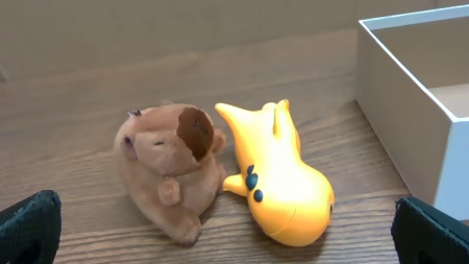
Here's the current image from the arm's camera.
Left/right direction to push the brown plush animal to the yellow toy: right.
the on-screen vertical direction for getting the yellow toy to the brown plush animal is up
